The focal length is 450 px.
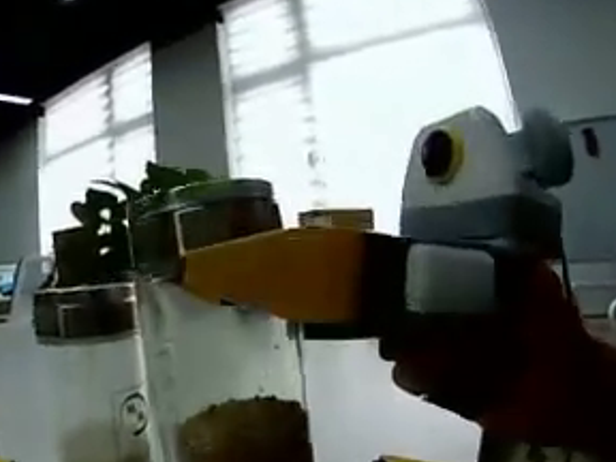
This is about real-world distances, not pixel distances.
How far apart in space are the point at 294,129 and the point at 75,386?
8.398 ft

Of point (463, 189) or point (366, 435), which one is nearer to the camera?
point (463, 189)

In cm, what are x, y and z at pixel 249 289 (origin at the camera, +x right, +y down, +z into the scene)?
(-1.5, 1.5, 11.5)

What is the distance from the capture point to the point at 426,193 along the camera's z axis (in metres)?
0.21

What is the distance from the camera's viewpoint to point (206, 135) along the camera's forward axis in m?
2.88

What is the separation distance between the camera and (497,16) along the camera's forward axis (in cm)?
205.3

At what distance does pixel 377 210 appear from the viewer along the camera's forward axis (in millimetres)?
2412

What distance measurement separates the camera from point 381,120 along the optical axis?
2409 mm

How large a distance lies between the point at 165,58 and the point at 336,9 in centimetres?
135.7

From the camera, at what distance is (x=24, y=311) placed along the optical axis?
2009 millimetres

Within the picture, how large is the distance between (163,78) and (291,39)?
41.62 inches

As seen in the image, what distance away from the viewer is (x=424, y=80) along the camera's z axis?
2296mm

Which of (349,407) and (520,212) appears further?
(349,407)

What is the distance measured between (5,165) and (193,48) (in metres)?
2.83

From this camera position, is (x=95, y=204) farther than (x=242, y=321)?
Yes

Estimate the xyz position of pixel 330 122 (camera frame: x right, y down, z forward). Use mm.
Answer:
(144, -616, 2543)

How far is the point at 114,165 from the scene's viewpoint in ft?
10.94

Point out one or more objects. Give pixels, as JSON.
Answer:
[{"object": "clear seasoning bottle", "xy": [229, 401]}]
